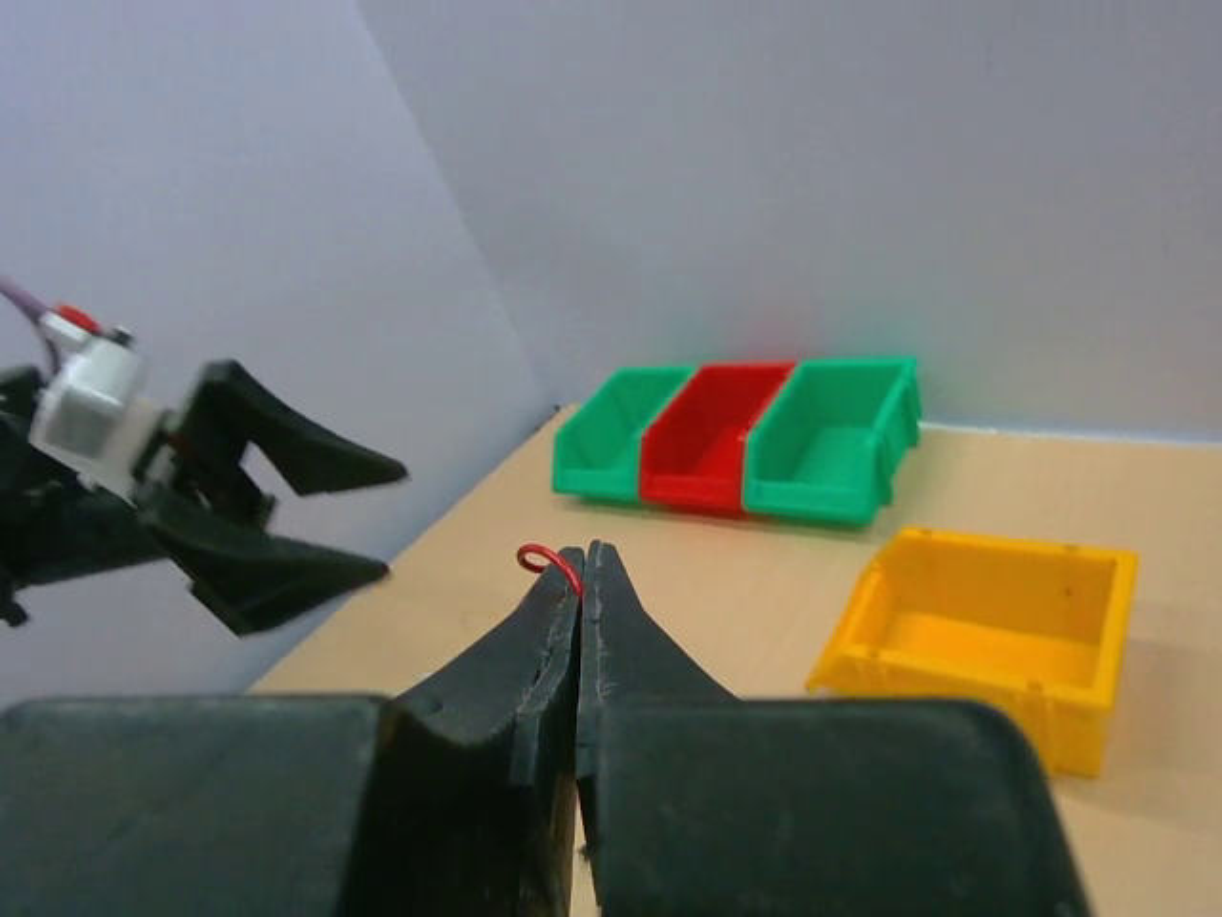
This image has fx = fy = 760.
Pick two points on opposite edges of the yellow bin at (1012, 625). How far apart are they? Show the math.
Real span ≈ 16.8 cm
Opposite edges: (842, 619), (1119, 666)
Span in pixels = √((1119 - 842)² + (666 - 619)²) = 281 px
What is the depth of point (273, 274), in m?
0.819
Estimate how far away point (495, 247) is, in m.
1.006
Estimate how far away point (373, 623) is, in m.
0.788
